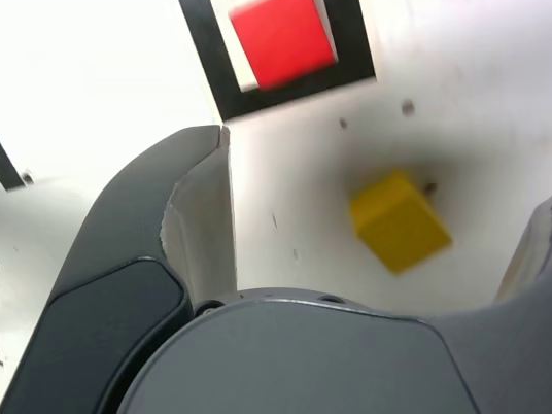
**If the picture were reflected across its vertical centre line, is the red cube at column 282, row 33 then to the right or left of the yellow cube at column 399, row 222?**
right

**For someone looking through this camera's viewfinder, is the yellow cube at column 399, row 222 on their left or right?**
right

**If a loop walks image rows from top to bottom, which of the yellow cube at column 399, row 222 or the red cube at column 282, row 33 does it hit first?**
the red cube

